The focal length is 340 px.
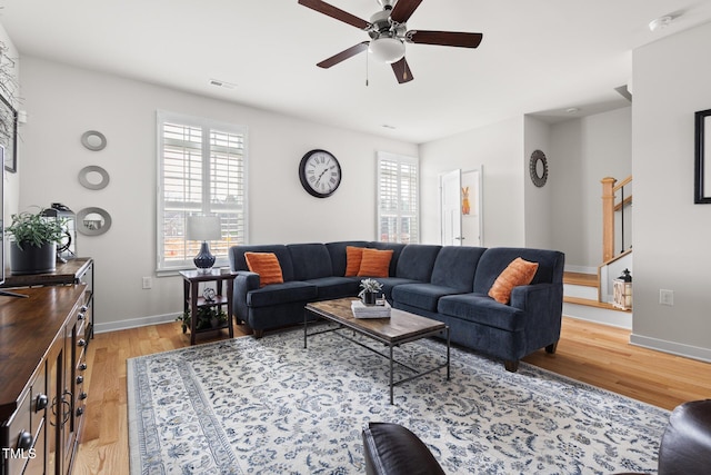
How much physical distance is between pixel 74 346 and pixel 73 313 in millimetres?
215

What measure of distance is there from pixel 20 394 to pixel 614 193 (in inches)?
236

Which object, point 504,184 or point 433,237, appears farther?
point 433,237

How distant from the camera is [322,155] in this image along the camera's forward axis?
533 cm

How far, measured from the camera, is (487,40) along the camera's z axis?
3014 mm

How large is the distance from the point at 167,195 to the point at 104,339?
165 centimetres

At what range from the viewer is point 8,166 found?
2.84m

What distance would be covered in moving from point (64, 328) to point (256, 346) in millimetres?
2096

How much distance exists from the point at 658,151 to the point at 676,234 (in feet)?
2.48

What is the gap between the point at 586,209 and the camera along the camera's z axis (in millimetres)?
5465

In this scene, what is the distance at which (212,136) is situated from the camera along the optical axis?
14.2 feet

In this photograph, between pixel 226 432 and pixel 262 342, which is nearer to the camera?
pixel 226 432

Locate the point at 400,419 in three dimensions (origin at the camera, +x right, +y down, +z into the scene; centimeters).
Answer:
(26, 107, 200)

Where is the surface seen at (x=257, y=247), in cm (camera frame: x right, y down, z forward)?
(-119, 12, 414)

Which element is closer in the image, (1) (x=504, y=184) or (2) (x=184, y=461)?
(2) (x=184, y=461)

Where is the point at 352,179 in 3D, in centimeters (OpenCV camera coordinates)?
(-5, -97, 574)

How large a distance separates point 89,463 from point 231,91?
3.75m

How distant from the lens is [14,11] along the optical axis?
259 cm

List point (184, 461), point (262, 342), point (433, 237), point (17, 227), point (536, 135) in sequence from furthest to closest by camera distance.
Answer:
1. point (433, 237)
2. point (536, 135)
3. point (262, 342)
4. point (17, 227)
5. point (184, 461)

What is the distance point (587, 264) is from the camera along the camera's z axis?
18.0 feet

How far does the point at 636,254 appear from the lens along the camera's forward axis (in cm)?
326

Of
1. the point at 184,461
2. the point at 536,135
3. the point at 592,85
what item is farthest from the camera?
the point at 536,135

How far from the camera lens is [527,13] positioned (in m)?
2.64
